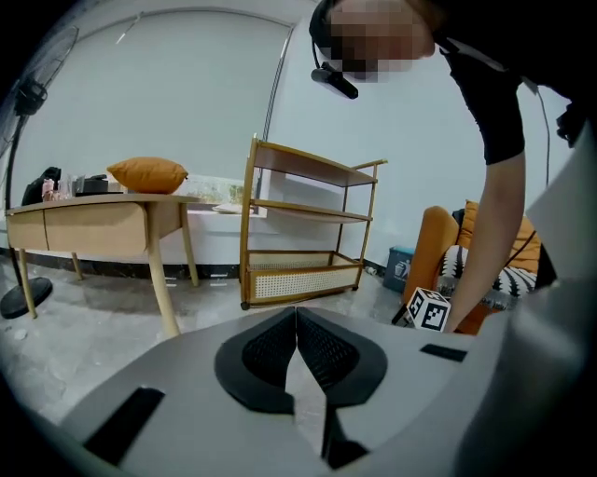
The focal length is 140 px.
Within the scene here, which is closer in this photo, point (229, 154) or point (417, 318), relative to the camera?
point (417, 318)

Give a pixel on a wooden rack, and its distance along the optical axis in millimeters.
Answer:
[307, 233], 938 millimeters

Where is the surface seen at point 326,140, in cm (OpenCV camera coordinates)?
(21.0, -69.3, 86.7)

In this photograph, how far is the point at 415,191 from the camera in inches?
33.90

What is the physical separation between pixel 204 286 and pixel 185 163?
730mm

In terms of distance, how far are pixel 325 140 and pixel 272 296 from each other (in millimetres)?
1034

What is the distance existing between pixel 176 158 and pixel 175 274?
686mm

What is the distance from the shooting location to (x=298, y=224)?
0.90 metres

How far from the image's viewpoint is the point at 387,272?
0.83 metres

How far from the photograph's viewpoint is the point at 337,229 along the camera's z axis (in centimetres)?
102.8

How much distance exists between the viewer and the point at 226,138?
71.8 centimetres

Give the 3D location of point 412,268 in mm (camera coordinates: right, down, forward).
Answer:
(430, 114, 427)

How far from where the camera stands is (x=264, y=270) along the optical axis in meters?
0.54

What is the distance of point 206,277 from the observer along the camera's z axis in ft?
2.43

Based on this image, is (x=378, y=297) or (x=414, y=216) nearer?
(x=378, y=297)

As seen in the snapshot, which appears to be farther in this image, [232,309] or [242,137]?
[242,137]

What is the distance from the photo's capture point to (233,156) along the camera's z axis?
30.22 inches

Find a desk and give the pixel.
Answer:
(94,219)

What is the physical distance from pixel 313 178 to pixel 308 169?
148mm
